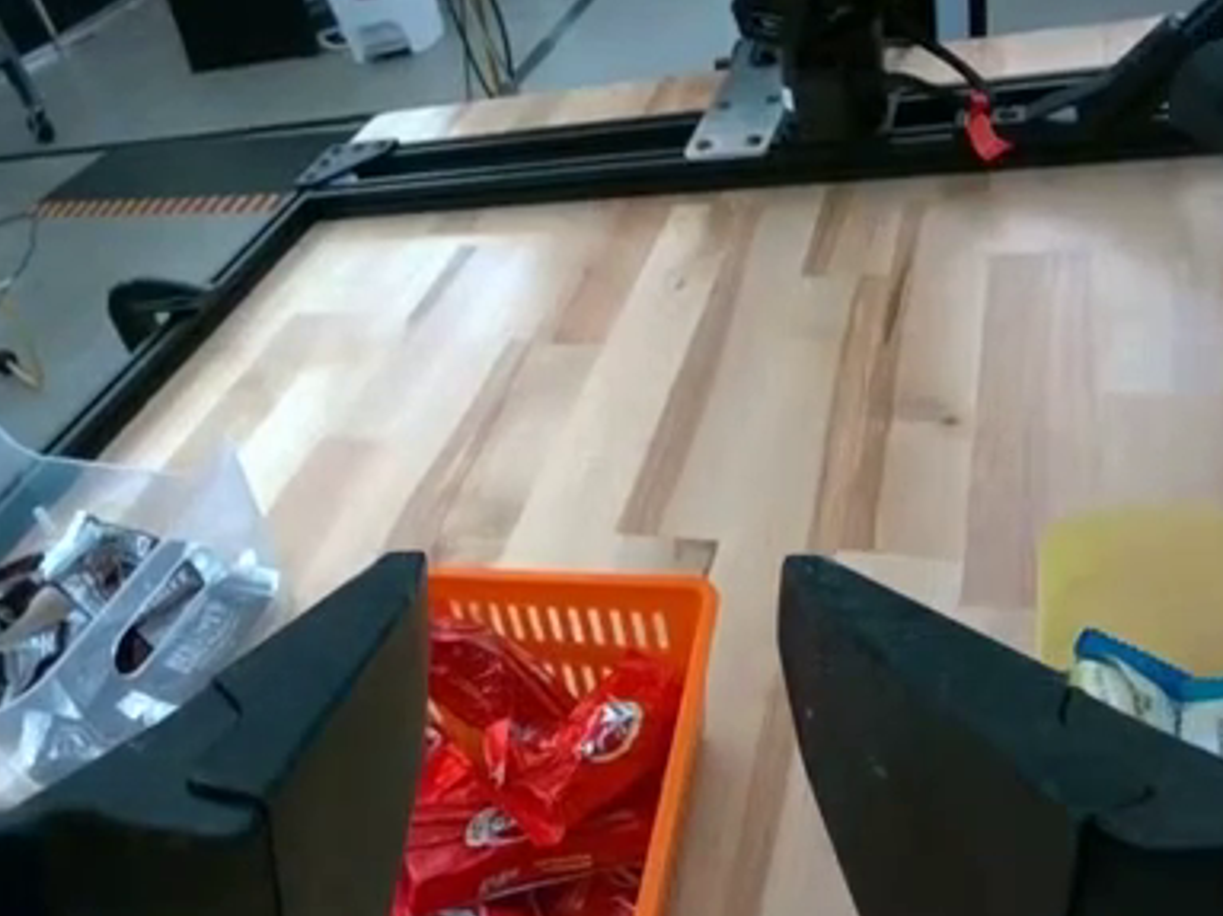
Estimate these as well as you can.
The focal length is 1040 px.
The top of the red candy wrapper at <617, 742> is 5.4cm above the tabletop.
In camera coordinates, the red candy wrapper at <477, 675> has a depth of 32.1cm.
